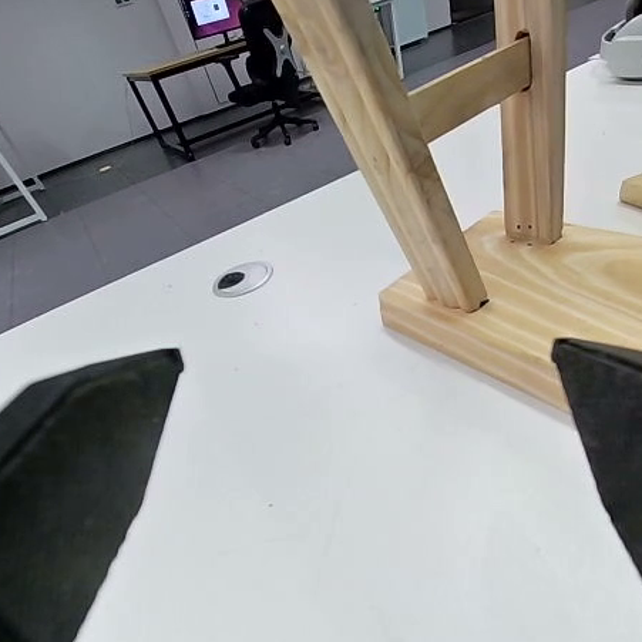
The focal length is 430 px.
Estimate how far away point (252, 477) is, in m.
0.235
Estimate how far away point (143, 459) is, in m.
0.082
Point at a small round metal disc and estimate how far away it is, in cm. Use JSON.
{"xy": [245, 278], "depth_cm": 41.1}
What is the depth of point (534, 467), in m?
0.206
